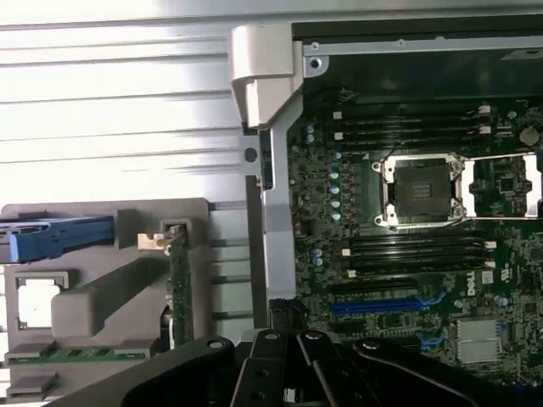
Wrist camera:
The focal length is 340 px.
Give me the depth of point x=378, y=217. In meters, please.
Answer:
approximately 0.343 meters
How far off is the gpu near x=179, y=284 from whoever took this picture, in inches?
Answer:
approximately 11.5 inches
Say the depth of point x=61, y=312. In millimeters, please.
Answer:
approximately 214 millimeters
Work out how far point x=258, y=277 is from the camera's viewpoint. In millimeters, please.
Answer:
approximately 346 millimeters
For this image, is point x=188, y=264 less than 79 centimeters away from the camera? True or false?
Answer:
true
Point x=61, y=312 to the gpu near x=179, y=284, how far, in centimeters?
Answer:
approximately 9.6 centimeters
